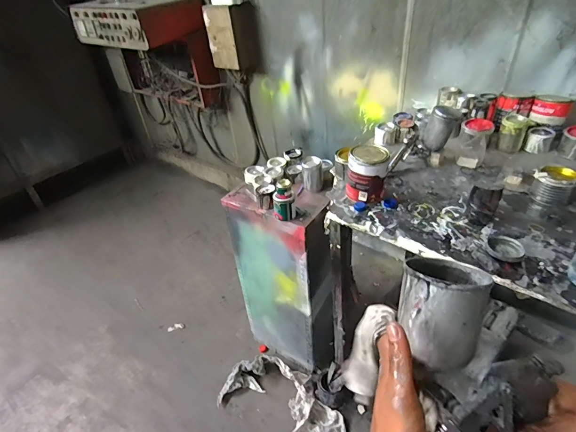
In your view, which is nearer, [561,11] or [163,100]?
[561,11]

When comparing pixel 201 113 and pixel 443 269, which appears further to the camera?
pixel 201 113

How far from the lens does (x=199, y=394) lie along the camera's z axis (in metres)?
1.56

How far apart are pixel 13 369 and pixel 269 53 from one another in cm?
209.9

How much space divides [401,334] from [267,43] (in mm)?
1871

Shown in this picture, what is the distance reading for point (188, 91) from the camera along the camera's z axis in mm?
2238

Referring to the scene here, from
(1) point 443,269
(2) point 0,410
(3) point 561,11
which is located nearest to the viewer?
(1) point 443,269

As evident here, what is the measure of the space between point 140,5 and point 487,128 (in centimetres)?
170.7

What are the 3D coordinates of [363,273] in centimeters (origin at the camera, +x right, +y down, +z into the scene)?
(45.4, 34.6, 207.5)

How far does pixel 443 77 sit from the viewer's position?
144.9cm

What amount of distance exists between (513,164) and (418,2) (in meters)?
0.71

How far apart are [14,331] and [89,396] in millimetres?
714

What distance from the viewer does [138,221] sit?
2.67 metres

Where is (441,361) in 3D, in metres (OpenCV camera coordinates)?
(0.141, 0.133, 0.315)

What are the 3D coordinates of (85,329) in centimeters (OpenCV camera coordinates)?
(-111.2, 62.4, 188.4)

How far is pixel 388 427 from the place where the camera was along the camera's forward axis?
0.27 meters

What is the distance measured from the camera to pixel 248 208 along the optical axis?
46.48 inches

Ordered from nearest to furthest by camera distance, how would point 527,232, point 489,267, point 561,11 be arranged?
point 489,267 → point 527,232 → point 561,11

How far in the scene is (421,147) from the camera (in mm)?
1176

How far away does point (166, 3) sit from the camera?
1766mm

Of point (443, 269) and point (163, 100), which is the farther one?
point (163, 100)

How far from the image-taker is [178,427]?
143.6cm

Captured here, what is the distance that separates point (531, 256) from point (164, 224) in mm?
2381
